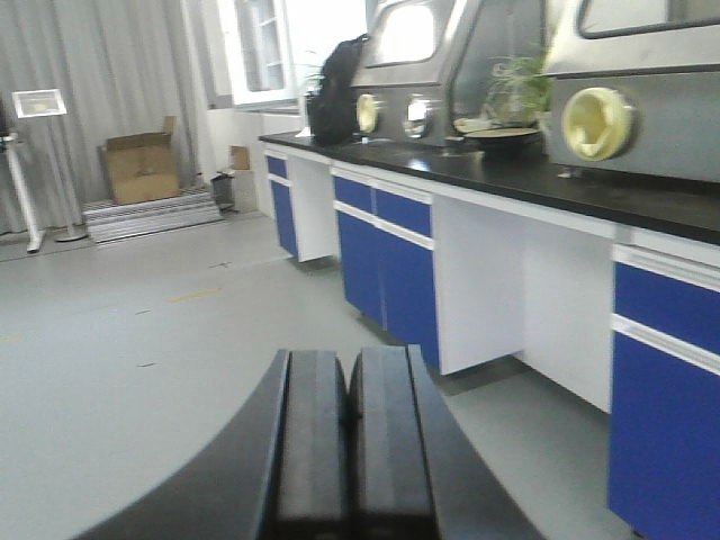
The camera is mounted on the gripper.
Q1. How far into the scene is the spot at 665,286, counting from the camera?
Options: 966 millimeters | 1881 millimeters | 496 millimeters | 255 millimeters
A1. 966 millimeters

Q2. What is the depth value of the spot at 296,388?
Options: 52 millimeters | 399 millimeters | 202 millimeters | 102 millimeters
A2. 102 millimeters

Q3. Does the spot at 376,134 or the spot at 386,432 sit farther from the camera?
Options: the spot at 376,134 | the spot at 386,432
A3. the spot at 376,134

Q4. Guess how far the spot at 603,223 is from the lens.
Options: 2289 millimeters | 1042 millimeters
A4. 1042 millimeters

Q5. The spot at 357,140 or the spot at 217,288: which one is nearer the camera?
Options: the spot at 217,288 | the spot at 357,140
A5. the spot at 357,140

